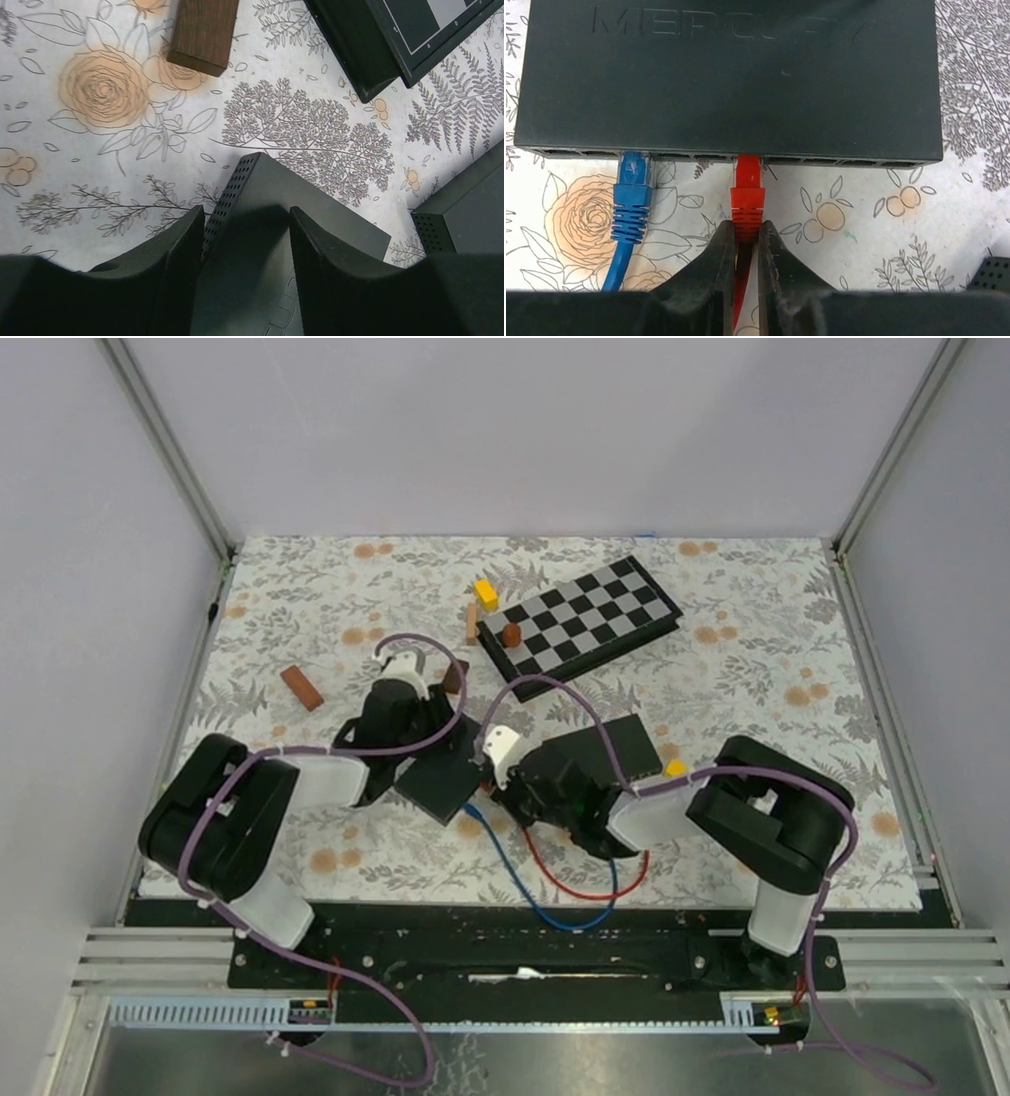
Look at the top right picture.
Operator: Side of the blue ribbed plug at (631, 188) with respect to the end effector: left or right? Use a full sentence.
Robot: Aligning the TCP with the blue ribbed plug at (631, 188) requires a shift to the left.
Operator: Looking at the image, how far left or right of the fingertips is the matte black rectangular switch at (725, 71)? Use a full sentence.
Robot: Laterally, the matte black rectangular switch at (725, 71) lies away from the gripper tips by 0.8 cm to the left.
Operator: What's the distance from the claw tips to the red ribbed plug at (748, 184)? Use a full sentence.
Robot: The gap between the jaw tips and the red ribbed plug at (748, 184) is about 2.5 cm.
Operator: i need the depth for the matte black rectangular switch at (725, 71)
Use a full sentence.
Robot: In this image, the depth of the matte black rectangular switch at (725, 71) is roughly 13.5 cm.
